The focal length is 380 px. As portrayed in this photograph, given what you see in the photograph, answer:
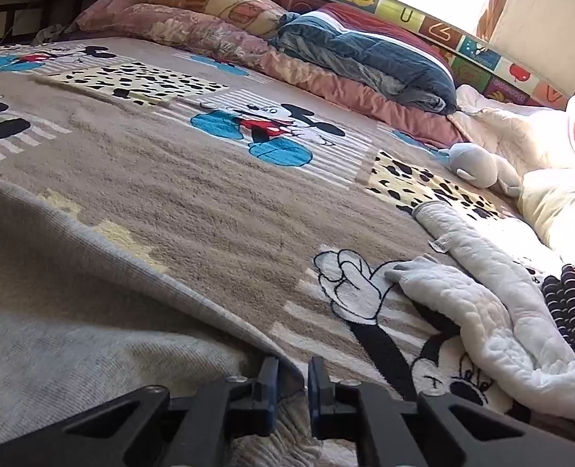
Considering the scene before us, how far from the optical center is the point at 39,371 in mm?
138

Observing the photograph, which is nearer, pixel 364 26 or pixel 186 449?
pixel 186 449

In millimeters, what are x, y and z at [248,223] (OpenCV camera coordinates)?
(-34, -9, 330)

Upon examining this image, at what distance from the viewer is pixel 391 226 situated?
424 mm

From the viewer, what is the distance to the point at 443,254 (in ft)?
1.34

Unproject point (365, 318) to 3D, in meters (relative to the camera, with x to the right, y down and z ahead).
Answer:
(0.058, 0.062, 0.275)

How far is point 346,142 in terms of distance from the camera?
678mm

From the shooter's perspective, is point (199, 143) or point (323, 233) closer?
point (323, 233)

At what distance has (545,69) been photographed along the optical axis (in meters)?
1.21

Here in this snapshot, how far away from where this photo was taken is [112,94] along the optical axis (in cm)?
54.7

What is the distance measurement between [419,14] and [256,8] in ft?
2.08

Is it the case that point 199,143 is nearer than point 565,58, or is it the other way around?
point 199,143

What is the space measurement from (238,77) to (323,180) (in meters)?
0.57

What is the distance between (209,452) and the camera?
59 mm

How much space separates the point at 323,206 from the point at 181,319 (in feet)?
0.84

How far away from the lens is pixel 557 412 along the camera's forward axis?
215 mm

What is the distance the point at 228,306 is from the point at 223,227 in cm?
8.9

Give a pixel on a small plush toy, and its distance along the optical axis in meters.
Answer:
(478, 165), 0.748 meters
